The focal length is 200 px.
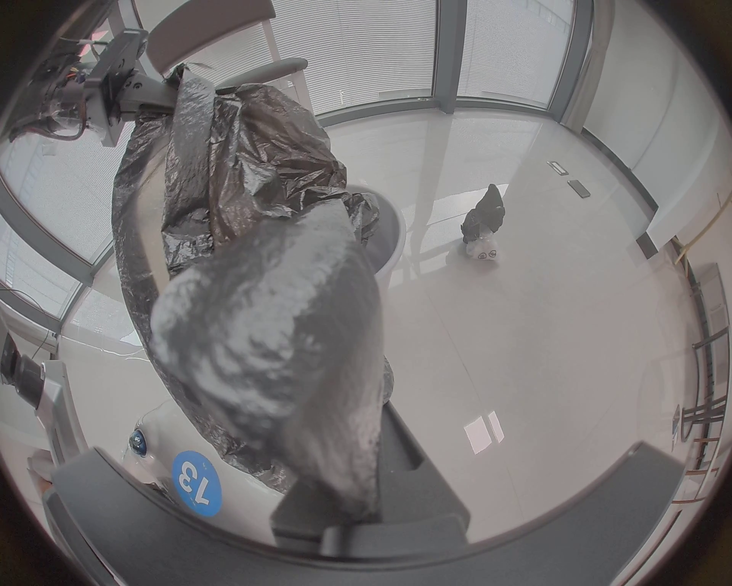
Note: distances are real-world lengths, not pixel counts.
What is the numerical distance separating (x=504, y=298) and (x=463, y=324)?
0.489ft

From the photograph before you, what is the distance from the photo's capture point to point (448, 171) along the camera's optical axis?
68.0cm

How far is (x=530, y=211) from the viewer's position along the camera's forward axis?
1.905 ft

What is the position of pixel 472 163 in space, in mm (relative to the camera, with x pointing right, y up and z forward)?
(462, 564, 701)

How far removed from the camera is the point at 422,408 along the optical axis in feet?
1.270

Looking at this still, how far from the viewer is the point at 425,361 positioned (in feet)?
1.404

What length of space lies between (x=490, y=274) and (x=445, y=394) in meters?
0.343

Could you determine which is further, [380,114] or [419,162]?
[380,114]

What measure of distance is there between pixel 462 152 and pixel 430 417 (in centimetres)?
103.6

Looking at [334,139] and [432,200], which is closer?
[432,200]

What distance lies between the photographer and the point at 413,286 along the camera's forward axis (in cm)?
50.4

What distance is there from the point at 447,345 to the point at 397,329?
123mm

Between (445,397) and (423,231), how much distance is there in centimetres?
45.7

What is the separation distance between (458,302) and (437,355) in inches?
5.79

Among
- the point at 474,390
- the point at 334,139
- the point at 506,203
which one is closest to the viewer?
the point at 474,390

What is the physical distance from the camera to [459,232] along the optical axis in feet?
1.836

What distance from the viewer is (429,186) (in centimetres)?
64.9

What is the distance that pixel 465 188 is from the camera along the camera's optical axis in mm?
637

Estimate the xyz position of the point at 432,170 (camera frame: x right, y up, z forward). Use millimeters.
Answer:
(261, 488, 687)

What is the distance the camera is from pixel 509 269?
19.59 inches

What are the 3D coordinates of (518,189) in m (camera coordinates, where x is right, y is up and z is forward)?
(0.625, 0.428, 0.629)

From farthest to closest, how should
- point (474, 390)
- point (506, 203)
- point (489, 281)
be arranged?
1. point (506, 203)
2. point (489, 281)
3. point (474, 390)

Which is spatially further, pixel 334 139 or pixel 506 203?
pixel 334 139
